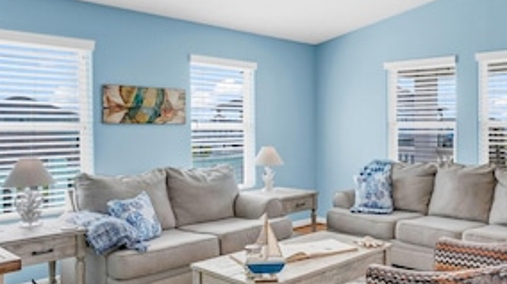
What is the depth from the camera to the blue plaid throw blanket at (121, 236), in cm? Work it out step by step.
Opposite edges: (89, 243), (146, 241)
Real size parallel to the image plane ≈ 38.2 cm
Size in the image = √((146 - 89)² + (243 - 241)²) = 57 px
Focal length ≈ 500 px
Depth = focal length × real size / size in the image = 500 × 38.2 / 57 = 335.1 cm
